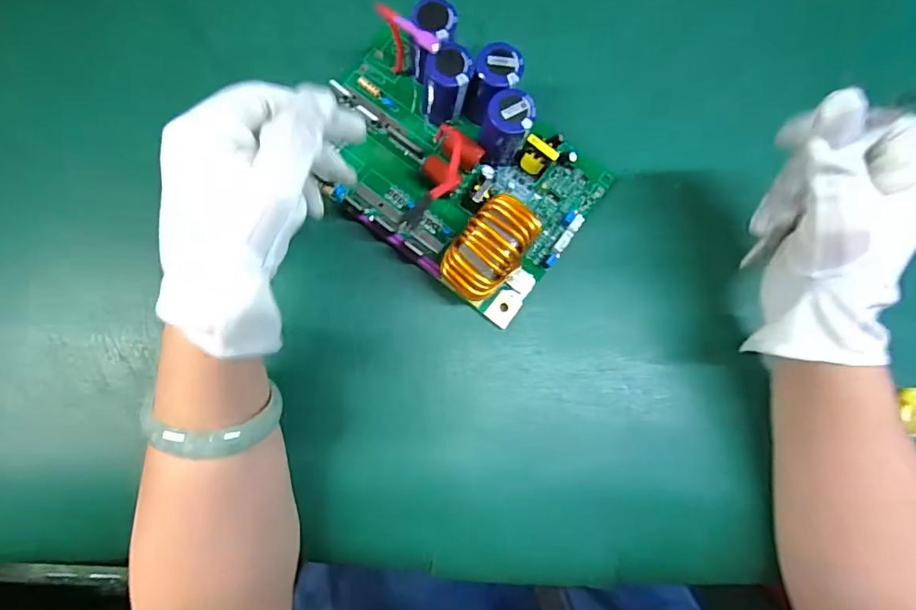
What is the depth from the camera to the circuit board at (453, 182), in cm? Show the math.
Opposite edges: (330, 79), (562, 253)
True size across the line of sight ≈ 18.6 cm
Size in the image = √((562 − 330)² + (253 − 79)²) = 290 px
Focal length ≈ 490 px
Depth = focal length × true size ÷ size in the image = 490 × 18.6 ÷ 290 = 31.4 cm
